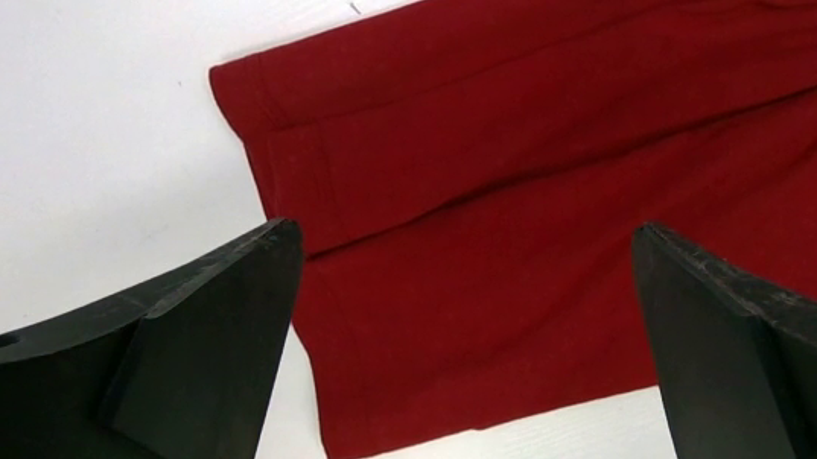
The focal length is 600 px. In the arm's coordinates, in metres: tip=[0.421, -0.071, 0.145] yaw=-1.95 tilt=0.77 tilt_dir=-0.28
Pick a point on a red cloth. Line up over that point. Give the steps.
Red cloth: at (744, 78)
Spot straight below the gripper: (502, 166)
Gap right in the image: about 0.104 m
Gap up in the image: about 0.038 m
Image right, in the arm's axes = (cos(yaw), sin(yaw)) = (cos(-1.95), sin(-1.95)) = (-0.370, -0.929)
Image up, in the arm's axes = (-sin(yaw), cos(yaw)) = (0.929, -0.370)
Move = gap right * image right + gap up * image up = 0.104 * (-0.370, -0.929) + 0.038 * (0.929, -0.370) = (-0.003, -0.111) m
Target = tip + move = (0.421, -0.071) + (-0.003, -0.111) = (0.418, -0.182) m
Distance to move = sqrt((-0.003)^2 + (-0.111)^2) = 0.111 m
Lined up to begin with (within 0.02 m)? 0.111 >= 0.02, so no
